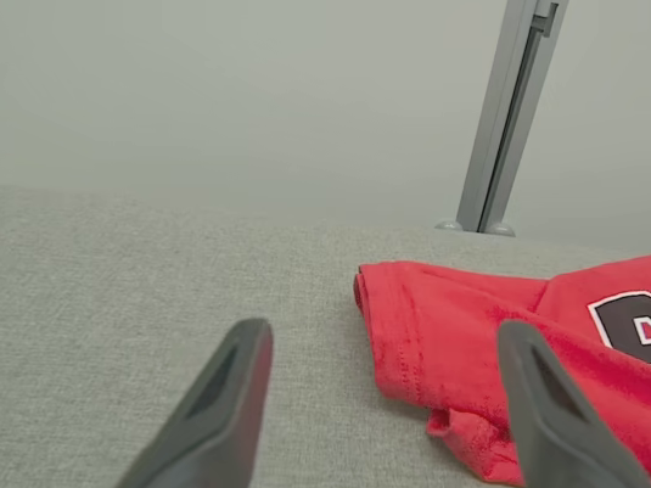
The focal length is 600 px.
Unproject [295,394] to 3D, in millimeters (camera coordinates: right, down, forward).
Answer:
(-13, 66, 260)

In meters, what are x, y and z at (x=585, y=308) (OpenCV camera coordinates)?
(0.140, 0.034, 0.306)

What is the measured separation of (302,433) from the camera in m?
0.240

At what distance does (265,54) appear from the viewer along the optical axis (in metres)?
0.694

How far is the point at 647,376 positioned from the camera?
254 mm

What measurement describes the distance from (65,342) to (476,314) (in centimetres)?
19.2

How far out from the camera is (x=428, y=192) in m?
0.750

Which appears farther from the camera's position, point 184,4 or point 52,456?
point 184,4

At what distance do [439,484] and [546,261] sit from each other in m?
0.234

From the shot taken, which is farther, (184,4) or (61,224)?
(184,4)

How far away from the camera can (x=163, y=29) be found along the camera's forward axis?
695 mm

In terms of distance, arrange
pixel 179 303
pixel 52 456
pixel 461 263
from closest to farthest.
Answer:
1. pixel 52 456
2. pixel 179 303
3. pixel 461 263

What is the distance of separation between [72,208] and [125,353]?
193mm

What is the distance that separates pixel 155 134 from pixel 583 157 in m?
0.521

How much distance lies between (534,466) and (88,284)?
11.78 inches

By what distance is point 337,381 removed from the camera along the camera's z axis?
0.270 metres

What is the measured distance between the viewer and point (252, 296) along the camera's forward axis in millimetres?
330

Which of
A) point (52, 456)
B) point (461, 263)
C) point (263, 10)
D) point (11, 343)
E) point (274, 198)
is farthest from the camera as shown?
point (274, 198)

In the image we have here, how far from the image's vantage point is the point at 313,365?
0.915 feet

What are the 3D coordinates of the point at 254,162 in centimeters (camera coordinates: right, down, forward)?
(-8.4, -9.7, 75.4)

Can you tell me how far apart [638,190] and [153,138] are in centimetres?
60.5

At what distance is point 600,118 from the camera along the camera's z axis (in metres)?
0.697
